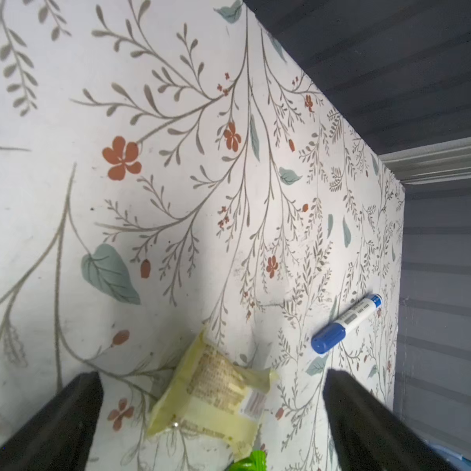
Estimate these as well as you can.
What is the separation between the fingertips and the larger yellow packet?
45 mm.

